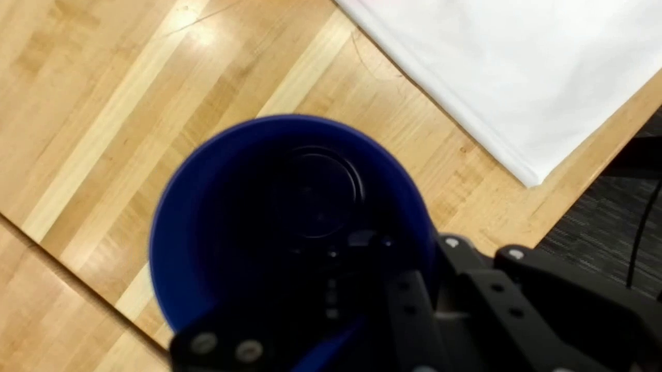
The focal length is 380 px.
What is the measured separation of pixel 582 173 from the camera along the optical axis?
1.137 feet

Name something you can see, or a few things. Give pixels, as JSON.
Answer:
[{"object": "dark blue cup", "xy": [170, 248]}]

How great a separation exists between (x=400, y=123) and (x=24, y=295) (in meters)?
0.44

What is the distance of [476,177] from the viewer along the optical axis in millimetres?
357

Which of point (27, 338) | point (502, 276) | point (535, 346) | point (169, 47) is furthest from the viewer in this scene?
point (27, 338)

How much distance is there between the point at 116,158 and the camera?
0.40 meters

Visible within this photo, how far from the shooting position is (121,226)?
1.306 feet

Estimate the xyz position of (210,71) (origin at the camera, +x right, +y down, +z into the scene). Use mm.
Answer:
(-121, -115, 379)

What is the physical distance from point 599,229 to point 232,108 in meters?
1.48

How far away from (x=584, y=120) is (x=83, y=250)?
50.9 centimetres

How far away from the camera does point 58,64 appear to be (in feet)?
1.30

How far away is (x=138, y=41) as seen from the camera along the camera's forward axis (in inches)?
15.19

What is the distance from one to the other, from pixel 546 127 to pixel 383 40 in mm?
167

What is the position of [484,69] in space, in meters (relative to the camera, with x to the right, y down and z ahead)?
(0.139, -0.106, 0.345)

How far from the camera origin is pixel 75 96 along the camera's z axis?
396 millimetres

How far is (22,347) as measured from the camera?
1.367 feet

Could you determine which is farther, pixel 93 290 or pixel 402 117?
pixel 93 290

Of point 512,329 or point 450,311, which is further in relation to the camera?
point 450,311
